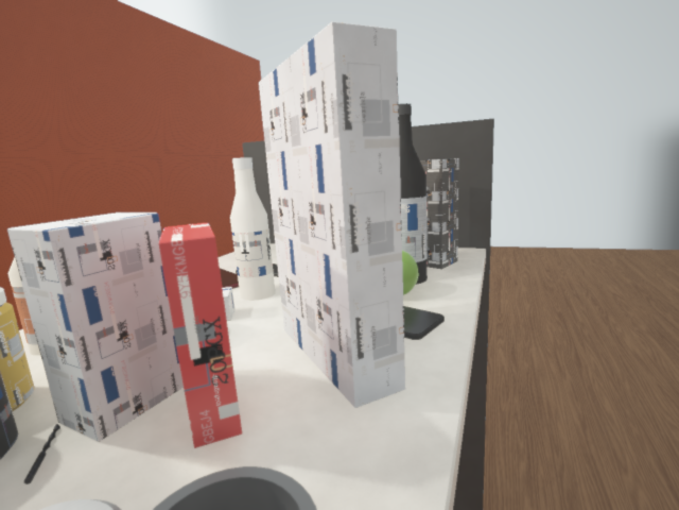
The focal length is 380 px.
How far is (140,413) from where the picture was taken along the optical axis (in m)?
0.349

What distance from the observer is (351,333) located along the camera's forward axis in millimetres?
323

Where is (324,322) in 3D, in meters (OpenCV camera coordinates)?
(-0.015, 0.066, 0.374)

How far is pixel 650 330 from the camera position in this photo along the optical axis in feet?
7.478

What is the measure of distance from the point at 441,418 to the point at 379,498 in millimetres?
97

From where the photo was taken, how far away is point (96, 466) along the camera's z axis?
0.290 m

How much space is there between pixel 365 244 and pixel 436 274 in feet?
1.432

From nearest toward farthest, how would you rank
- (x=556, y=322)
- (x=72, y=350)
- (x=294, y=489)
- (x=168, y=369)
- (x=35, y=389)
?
1. (x=294, y=489)
2. (x=72, y=350)
3. (x=168, y=369)
4. (x=35, y=389)
5. (x=556, y=322)

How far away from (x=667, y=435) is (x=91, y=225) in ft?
6.499

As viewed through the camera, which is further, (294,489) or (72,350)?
(72,350)

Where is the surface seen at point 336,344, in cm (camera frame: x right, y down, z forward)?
(-0.2, 8.3, 35.4)

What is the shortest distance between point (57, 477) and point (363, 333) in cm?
25.2

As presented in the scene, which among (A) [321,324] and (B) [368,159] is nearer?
(B) [368,159]

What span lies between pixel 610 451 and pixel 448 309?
53.17 inches

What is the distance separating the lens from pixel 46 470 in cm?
29.0

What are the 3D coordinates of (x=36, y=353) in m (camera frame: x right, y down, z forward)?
(-0.384, 0.124, 0.484)

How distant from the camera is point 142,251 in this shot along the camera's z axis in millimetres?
342

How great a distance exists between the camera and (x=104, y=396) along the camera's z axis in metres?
0.319

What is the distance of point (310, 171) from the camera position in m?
0.346

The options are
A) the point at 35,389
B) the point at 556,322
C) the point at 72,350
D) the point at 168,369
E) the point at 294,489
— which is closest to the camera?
the point at 294,489

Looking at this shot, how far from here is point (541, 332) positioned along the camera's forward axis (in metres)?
2.354

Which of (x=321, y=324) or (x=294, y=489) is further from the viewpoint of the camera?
(x=321, y=324)

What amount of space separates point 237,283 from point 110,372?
0.395 m
